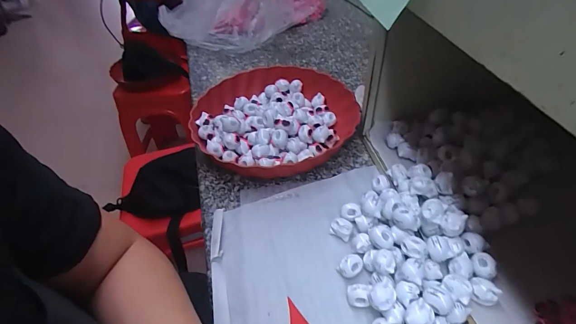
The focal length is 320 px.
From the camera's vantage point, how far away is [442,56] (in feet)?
1.143

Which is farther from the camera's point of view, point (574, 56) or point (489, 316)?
point (489, 316)

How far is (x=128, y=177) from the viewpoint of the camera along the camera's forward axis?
0.945 meters

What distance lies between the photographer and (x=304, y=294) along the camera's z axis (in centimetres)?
32.5

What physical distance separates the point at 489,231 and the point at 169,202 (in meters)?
0.636

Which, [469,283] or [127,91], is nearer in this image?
[469,283]

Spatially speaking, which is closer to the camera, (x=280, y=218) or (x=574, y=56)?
(x=574, y=56)

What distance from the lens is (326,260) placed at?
14.00 inches

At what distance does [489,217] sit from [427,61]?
18.7cm

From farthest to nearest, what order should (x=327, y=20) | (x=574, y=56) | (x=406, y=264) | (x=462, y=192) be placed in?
(x=327, y=20) > (x=462, y=192) > (x=406, y=264) > (x=574, y=56)

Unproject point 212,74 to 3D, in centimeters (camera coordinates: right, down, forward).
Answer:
(-16.3, -18.9, 69.6)

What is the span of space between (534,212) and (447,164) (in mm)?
105

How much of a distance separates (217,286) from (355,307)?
0.144m

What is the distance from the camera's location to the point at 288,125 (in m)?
0.443

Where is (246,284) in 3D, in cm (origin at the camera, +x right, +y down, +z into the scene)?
(-4.4, 12.9, 33.9)

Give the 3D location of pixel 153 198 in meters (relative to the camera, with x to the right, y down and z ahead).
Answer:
(-0.312, 0.084, 0.745)

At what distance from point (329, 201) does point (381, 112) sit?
0.156 meters

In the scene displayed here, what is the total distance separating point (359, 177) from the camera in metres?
0.434

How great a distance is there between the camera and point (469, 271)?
309mm

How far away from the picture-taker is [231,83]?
56.6cm

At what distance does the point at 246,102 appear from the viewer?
53.7 cm

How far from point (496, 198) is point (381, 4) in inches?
13.28

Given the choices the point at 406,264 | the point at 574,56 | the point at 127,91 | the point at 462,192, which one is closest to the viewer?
the point at 574,56
